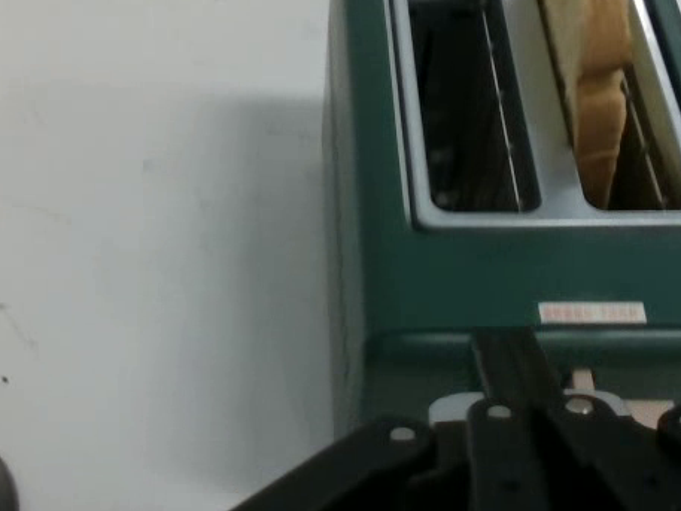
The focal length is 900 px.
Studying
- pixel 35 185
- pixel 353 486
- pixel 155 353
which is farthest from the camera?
pixel 35 185

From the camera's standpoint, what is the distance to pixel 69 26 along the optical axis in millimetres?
562

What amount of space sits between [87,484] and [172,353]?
72mm

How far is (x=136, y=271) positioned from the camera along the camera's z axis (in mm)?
463

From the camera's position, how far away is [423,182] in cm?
28.5

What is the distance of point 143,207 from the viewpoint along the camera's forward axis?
0.487 metres

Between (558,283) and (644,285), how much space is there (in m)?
0.026

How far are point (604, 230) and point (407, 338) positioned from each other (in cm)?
7.4

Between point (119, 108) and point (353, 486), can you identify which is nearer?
point (353, 486)

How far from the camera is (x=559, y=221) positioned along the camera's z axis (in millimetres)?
278

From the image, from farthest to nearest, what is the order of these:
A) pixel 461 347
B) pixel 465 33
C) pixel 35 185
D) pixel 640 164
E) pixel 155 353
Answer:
pixel 35 185
pixel 155 353
pixel 465 33
pixel 640 164
pixel 461 347

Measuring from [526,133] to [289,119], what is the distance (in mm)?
248

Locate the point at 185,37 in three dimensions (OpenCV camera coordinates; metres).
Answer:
(-0.095, -0.134, 0.561)

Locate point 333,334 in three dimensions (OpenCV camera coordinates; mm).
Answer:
(-4, 38, 427)

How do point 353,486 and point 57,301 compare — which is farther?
point 57,301

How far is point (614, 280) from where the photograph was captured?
0.268 m

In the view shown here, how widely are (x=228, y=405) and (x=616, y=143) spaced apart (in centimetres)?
22.1

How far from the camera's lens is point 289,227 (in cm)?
48.4

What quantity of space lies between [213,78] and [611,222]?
0.323 meters

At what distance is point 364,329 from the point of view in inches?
10.26

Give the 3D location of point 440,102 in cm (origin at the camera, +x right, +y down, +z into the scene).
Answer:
(4.5, -7.0, 40.9)

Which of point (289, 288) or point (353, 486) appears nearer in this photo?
point (353, 486)

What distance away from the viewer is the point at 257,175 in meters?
0.503
